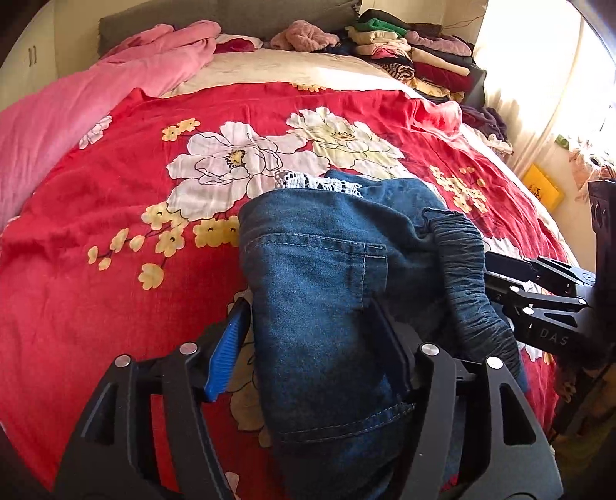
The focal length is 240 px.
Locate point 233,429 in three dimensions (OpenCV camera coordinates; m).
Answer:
(-0.039, 0.098, 0.094)

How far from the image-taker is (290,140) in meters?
0.255

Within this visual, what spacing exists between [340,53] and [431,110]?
1246mm

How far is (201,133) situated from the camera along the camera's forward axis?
0.232 metres

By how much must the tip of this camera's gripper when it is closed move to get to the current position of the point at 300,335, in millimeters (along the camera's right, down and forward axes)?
(-3, 3, -36)

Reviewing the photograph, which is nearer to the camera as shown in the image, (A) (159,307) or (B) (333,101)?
(A) (159,307)

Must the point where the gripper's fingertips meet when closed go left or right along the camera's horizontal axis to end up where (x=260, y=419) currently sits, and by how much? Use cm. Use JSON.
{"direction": "left", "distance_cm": 2.5}

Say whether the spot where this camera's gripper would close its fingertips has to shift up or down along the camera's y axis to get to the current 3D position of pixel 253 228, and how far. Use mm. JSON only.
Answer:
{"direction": "up", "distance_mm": 44}

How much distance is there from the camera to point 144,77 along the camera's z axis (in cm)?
36.2

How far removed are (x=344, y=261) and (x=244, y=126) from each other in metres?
0.228

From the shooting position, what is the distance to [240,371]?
0.115m

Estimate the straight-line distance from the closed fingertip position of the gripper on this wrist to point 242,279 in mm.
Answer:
48

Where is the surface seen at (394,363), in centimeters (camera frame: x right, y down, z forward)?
(3.1, 4.2, 7.3)

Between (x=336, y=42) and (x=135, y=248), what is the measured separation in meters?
1.667

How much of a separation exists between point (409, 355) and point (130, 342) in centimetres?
15.8

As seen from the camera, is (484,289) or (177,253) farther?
(177,253)

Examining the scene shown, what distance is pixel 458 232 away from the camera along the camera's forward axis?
0.117m

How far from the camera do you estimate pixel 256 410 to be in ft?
0.336

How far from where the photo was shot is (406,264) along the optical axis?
0.399 feet

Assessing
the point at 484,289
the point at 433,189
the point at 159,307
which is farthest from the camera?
the point at 433,189

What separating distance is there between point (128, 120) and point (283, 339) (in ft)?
1.589

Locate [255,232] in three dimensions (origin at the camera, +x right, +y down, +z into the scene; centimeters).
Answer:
(-2.8, -0.7, 12.7)

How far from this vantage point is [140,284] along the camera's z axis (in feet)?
0.453

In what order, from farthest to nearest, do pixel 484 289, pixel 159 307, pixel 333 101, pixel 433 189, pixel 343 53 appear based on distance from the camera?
pixel 343 53 > pixel 333 101 > pixel 433 189 > pixel 159 307 > pixel 484 289

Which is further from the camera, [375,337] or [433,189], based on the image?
[433,189]

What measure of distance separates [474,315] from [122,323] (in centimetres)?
21.2

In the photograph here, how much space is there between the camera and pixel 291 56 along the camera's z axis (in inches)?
36.07
